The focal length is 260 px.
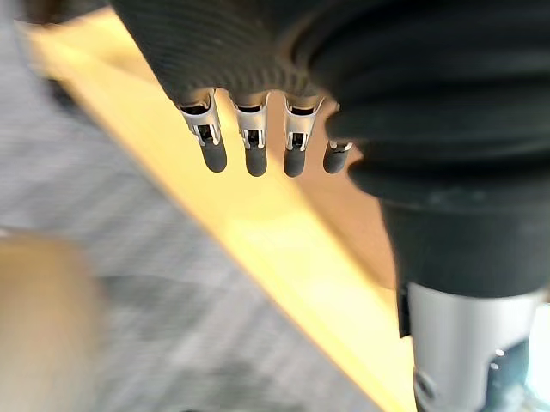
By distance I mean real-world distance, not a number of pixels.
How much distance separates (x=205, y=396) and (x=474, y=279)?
61.0 centimetres

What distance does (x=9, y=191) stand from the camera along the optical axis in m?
0.404

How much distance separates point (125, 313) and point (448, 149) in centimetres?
55.2

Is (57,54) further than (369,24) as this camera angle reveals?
Yes

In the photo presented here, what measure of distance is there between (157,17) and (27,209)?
0.519 meters

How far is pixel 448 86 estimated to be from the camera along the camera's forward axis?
0.043 m

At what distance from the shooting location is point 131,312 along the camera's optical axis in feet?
1.534

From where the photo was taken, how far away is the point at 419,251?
57mm

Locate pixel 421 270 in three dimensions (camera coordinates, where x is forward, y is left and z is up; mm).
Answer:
(59, -32, -13)

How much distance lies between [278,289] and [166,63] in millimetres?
377

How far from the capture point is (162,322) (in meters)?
0.490

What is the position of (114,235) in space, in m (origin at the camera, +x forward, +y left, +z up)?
(0.470, 0.303, -0.040)

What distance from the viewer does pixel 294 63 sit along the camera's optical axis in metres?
0.070

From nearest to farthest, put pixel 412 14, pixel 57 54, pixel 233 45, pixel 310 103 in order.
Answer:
pixel 412 14
pixel 233 45
pixel 310 103
pixel 57 54

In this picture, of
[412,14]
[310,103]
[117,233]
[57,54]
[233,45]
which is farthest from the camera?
[117,233]

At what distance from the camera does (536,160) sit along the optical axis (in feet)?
0.141

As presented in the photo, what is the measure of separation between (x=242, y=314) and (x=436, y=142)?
58.7 cm

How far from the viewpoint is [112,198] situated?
474mm

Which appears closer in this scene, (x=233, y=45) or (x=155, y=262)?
(x=233, y=45)

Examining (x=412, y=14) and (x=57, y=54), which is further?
(x=57, y=54)

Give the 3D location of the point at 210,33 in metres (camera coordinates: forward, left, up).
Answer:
(0.064, 0.017, 0.045)

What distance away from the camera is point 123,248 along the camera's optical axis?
0.474 m

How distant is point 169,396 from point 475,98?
61.5 cm
